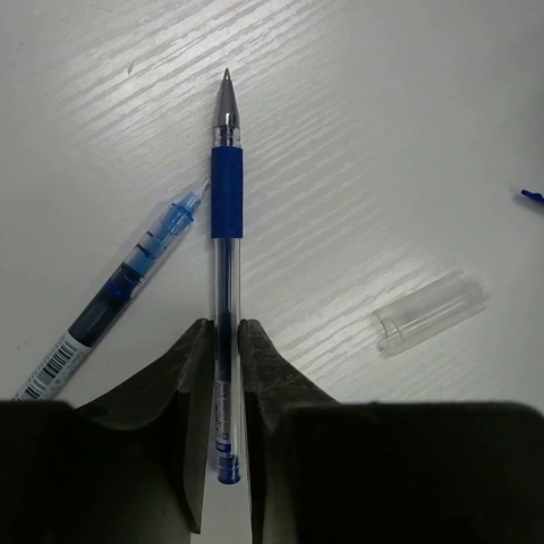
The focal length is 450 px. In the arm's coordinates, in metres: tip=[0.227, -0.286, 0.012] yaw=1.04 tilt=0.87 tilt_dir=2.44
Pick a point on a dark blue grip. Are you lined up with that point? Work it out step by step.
Dark blue grip: at (226, 170)
Spot straight below the gripper: (225, 326)
Offset right in the image ≈ 0.001 m
Offset up in the image ≈ 0.050 m
Image right, in the arm's axes = (cos(yaw), sin(yaw)) = (cos(1.04), sin(1.04)) = (0.506, 0.862)
Image up, in the arm's axes = (-sin(yaw), cos(yaw)) = (-0.862, 0.506)
Move = offset right × image right + offset up × image up = 0.001 × (0.506, 0.862) + 0.050 × (-0.862, 0.506) = (-0.043, 0.026) m
New position = tip + move = (0.227, -0.286) + (-0.043, 0.026) = (0.184, -0.260) m
Length of the move = √((-0.043)² + 0.026²) = 0.050 m
Lined up (within 0.02 m)? 0.050 ≥ 0.02, so no
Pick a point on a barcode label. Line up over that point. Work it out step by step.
Barcode label: at (67, 354)
Spot straight below the gripper: (225, 326)
Offset right in the image ≈ -0.050 m
Offset up in the image ≈ -0.006 m
Image right, in the arm's axes = (cos(yaw), sin(yaw)) = (cos(1.04), sin(1.04)) = (0.506, 0.862)
Image up, in the arm's axes = (-sin(yaw), cos(yaw)) = (-0.862, 0.506)
Move = offset right × image right + offset up × image up = -0.050 × (0.506, 0.862) + (-0.006) × (-0.862, 0.506) = (-0.020, -0.046) m
New position = tip + move = (0.227, -0.286) + (-0.020, -0.046) = (0.207, -0.332) m
Length of the move = √((-0.020)² + (-0.046)²) = 0.050 m
Lined up already (within 0.02 m)? 0.050 ≥ 0.02, so no
